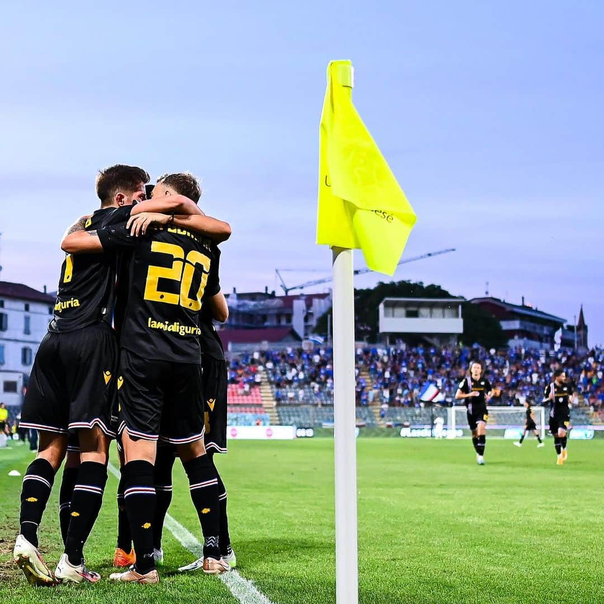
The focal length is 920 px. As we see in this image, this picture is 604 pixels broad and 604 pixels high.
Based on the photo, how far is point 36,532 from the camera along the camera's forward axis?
17.7 feet

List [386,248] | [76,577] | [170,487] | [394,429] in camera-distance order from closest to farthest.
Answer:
[386,248]
[76,577]
[170,487]
[394,429]

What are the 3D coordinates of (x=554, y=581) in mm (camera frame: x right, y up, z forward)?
(1524, -1686, 5555)

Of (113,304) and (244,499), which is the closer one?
(113,304)

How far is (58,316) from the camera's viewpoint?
5676 mm

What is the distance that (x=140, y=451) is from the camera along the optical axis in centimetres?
538

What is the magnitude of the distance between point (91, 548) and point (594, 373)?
56.9m

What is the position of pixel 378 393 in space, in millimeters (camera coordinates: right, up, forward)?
(4908, -5878, 59156)

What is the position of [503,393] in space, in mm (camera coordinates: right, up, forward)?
(12674, -5748, 57844)

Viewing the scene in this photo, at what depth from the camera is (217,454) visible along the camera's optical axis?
26.0m

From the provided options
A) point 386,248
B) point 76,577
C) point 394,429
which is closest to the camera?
point 386,248

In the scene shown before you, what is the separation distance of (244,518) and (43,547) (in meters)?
2.60

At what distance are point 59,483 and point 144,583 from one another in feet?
34.5

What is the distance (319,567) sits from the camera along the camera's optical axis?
6020mm

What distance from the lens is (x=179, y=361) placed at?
5.43 meters

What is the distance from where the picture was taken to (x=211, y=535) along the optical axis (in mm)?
5734

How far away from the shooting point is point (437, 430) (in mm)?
46031

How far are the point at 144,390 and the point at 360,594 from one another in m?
1.69

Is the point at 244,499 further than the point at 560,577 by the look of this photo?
Yes

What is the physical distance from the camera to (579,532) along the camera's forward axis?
8133 millimetres

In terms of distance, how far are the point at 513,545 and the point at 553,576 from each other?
150 cm

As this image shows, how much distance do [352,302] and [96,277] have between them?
101 inches

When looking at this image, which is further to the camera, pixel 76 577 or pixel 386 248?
pixel 76 577
